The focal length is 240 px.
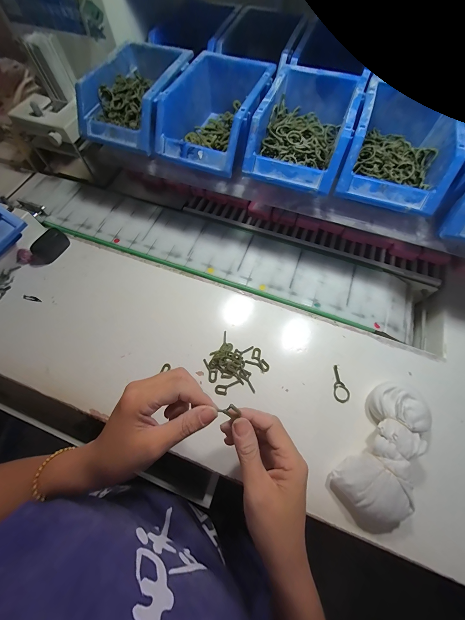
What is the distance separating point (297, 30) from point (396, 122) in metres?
0.227

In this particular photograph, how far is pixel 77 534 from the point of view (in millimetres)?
192

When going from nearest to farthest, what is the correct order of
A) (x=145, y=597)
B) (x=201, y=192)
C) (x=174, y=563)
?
(x=145, y=597)
(x=174, y=563)
(x=201, y=192)

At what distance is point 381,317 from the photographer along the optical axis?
377mm

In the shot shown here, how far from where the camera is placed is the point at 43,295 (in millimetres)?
408

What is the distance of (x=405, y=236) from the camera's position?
326 mm

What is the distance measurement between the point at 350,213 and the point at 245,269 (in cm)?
17.8

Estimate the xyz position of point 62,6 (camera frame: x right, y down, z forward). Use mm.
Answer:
(-279, -499, 387)

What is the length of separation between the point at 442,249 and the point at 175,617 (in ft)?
1.570

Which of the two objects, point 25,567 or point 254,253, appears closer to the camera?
point 25,567

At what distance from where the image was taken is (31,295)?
0.409 metres

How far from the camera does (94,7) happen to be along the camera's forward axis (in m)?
0.363

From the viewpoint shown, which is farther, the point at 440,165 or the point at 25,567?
the point at 440,165

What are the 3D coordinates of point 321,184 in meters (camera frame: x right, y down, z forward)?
(0.117, -0.165, 0.309)

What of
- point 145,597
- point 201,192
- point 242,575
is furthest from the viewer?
point 201,192

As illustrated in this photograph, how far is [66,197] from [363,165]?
0.552 metres

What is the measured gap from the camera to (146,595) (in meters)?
0.185

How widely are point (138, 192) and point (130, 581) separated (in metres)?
0.602

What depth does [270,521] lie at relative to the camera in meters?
0.187

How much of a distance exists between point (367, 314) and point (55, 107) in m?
0.693

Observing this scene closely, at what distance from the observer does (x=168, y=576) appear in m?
0.202

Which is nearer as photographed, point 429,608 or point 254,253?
point 254,253

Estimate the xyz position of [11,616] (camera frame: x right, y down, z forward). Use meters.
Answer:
(-0.136, 0.188, 0.145)
